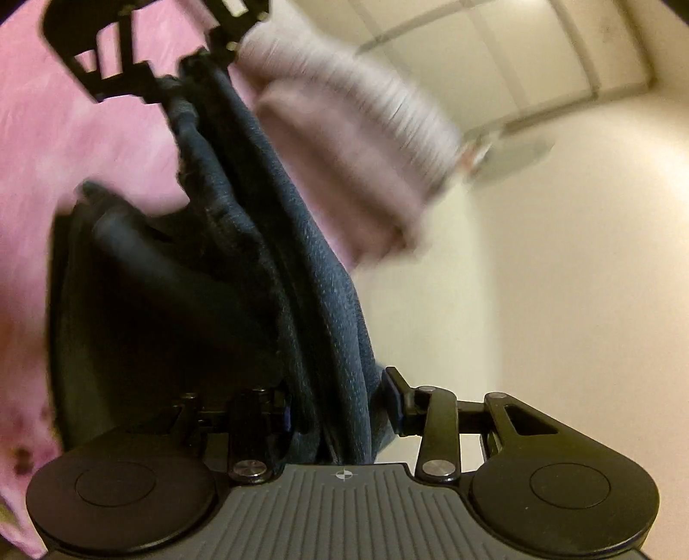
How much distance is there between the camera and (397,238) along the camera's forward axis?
72.0 cm

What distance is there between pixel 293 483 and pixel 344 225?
0.688 m

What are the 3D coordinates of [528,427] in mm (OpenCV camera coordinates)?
(53, 35, 72)

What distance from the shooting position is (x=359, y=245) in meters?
0.730

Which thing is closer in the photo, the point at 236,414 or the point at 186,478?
the point at 186,478

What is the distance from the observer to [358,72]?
23.25 inches

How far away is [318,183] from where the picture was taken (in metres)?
0.671

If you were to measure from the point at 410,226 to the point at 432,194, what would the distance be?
0.120m

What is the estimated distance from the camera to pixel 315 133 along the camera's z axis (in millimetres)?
591

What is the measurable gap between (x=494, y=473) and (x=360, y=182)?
25.99 inches

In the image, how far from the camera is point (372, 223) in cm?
71.0

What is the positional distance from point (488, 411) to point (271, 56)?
0.766 meters

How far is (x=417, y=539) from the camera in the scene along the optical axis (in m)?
0.041

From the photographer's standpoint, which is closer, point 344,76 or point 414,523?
point 414,523

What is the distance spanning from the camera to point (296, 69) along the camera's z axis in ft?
1.862

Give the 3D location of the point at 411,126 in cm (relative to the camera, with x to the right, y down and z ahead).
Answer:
(16.8, -38.9, 63.0)

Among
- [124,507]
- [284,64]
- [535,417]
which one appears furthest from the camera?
[284,64]

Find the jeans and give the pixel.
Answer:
(309, 267)
